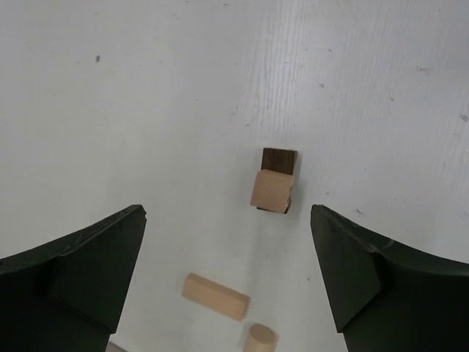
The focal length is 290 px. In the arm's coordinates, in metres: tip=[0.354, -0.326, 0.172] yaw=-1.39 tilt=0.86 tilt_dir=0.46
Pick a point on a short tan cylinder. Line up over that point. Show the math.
Short tan cylinder: at (261, 336)
Where the gripper would land: (263, 191)
Gap right in the picture ≈ -0.013 m
Gap up in the picture ≈ -0.160 m
Picture right, in the arm's axes = (cos(yaw), sin(yaw)) = (cos(-1.39), sin(-1.39)) = (0.180, -0.984)
Picture up, in the arm's axes = (-sin(yaw), cos(yaw)) = (0.984, 0.180)
Move = gap right × picture right + gap up × picture up = -0.013 × (0.180, -0.984) + (-0.160) × (0.984, 0.180) = (-0.160, -0.016) m
Goal = tip + move = (0.354, -0.326) + (-0.160, -0.016) = (0.194, -0.342) m
Distance to move = √((-0.160)² + (-0.016)²) = 0.161 m
Already lined up (within 0.02 m)? 0.161 ≥ 0.02, so no
